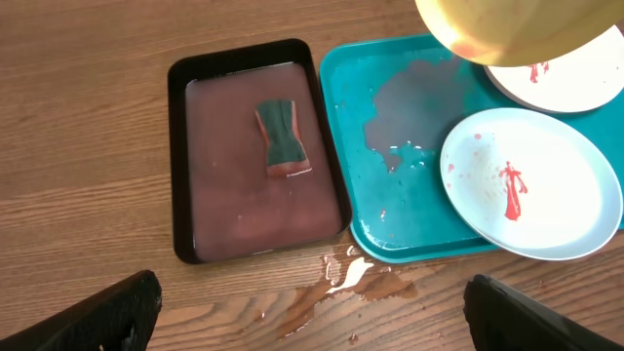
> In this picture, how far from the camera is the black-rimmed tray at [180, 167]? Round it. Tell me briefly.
The black-rimmed tray at [180, 167] is at a depth of 0.38 metres.
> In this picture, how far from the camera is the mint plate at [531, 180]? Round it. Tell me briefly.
The mint plate at [531, 180] is at a depth of 0.36 metres.
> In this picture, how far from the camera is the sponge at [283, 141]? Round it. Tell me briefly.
The sponge at [283, 141] is at a depth of 0.37 metres.
